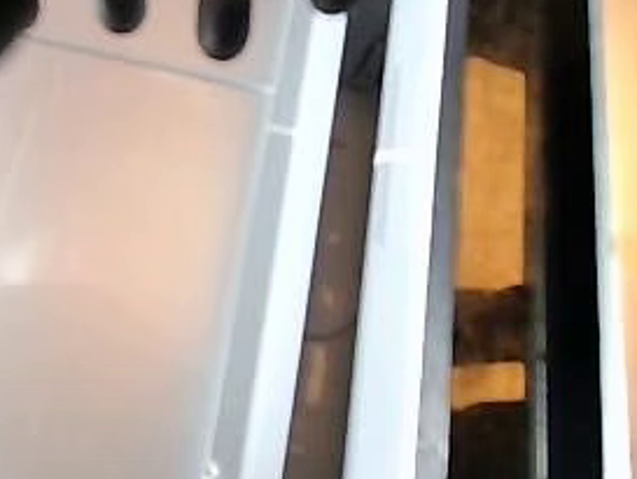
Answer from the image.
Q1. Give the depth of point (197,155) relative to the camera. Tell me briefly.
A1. The depth is 594 millimeters.

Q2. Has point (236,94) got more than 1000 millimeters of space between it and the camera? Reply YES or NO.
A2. NO.

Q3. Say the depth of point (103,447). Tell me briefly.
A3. Approximately 492 millimeters.

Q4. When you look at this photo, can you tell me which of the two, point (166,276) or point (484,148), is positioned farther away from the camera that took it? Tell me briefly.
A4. The more distant is point (166,276).

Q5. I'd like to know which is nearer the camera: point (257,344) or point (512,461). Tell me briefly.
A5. Point (512,461) is closer.

